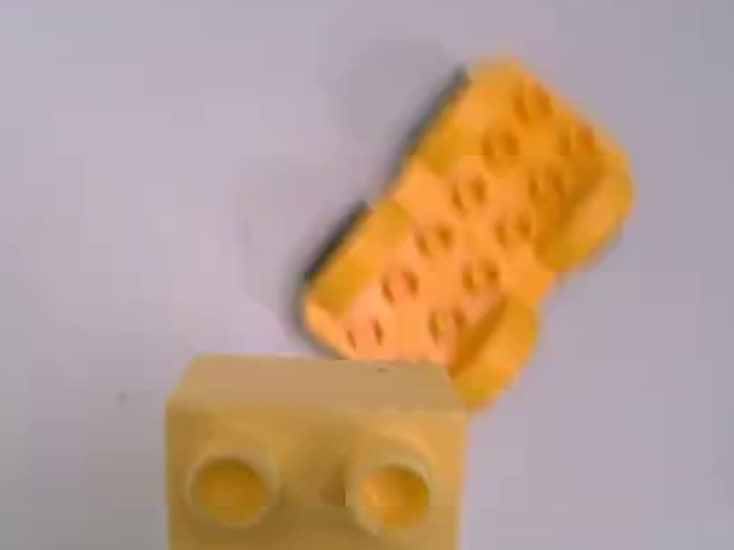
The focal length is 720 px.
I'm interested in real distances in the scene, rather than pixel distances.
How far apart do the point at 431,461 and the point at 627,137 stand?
0.179m

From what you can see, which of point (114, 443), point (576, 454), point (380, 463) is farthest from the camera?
point (576, 454)

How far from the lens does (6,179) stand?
0.619 feet

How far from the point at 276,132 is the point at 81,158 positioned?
0.180 ft

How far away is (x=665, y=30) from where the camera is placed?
23.6cm

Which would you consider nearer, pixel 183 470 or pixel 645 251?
pixel 183 470

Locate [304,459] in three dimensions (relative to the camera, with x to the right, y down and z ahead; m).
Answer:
(-0.007, 0.020, 0.075)

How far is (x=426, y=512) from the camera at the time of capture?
2.92 inches

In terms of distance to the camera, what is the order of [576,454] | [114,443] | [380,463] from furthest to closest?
[576,454] > [114,443] > [380,463]

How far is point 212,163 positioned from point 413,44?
6.9cm

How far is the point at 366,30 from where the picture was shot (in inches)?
8.48

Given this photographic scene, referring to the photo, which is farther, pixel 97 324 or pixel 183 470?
pixel 97 324

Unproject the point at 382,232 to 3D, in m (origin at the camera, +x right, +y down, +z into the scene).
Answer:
(0.004, -0.010, 0.183)

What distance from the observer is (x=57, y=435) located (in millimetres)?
182

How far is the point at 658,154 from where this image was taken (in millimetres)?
229

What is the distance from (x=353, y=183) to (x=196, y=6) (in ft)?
0.220

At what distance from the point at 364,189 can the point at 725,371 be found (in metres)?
0.124

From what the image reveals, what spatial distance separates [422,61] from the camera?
0.714 ft

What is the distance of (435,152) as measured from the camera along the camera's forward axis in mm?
191

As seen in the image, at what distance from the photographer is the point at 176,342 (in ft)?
0.630

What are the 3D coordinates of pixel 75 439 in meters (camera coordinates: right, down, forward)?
(-0.078, 0.044, 0.183)

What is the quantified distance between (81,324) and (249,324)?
46 millimetres

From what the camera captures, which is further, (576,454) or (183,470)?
(576,454)
